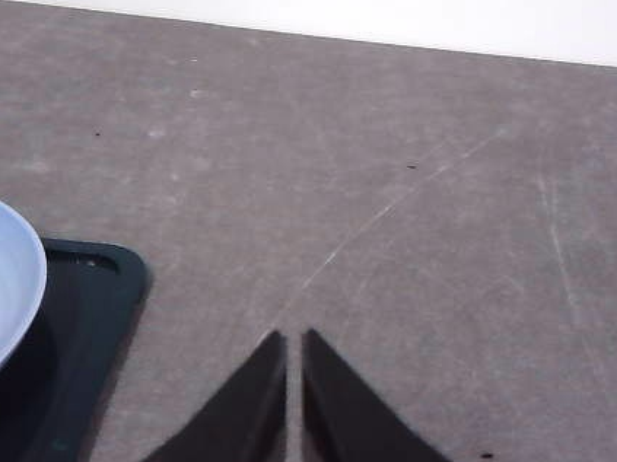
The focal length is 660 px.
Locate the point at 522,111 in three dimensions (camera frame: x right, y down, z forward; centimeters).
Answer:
(19.4, -10.9, 59.6)

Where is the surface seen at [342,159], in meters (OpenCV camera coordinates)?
(0.024, -0.052, 0.475)

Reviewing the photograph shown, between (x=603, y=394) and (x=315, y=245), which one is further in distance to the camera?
(x=315, y=245)

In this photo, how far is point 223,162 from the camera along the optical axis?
44.9 cm

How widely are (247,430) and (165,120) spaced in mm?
434

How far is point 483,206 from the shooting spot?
1.450ft

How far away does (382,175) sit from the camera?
18.14 inches

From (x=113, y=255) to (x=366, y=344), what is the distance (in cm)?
13.6

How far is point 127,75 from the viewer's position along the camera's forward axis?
555mm

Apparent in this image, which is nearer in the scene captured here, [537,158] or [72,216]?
[72,216]

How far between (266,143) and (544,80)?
34.8 centimetres

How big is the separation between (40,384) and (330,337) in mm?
129

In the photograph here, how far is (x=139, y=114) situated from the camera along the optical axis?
49.4 cm

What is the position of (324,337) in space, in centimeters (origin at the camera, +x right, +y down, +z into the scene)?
(0.8, 5.1, 31.8)

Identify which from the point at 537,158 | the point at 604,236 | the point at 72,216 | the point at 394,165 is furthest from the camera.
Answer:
the point at 537,158

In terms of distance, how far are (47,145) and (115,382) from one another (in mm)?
223

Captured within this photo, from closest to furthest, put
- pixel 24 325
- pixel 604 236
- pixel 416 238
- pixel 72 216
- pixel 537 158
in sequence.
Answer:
pixel 24 325 < pixel 72 216 < pixel 416 238 < pixel 604 236 < pixel 537 158

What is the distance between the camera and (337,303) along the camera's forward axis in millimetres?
338

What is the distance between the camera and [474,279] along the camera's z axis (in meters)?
0.37

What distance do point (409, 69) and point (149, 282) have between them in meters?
0.42

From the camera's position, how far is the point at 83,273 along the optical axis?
32.9 centimetres

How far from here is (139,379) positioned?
281 mm

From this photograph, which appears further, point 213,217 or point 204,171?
point 204,171
